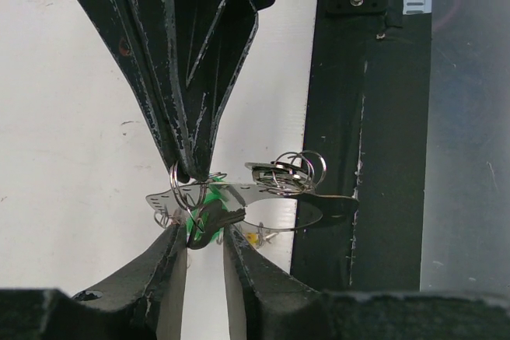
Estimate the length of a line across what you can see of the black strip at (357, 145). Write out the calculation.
True size ≈ 12.9 cm
Edges: (304, 143), (425, 149)
Size in pixels = sqrt((425 - 304)^2 + (149 - 143)^2) = 121 px
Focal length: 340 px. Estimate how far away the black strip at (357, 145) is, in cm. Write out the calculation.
Distance = focal length * true size / size in pixels = 340 * 12.9 / 121 = 36.2 cm
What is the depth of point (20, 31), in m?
0.532
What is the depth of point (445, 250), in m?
0.343
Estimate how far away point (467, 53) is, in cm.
37.3
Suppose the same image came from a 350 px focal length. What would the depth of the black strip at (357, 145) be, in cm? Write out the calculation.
Distance = focal length * true size / size in pixels = 350 * 12.9 / 121 = 37.3 cm
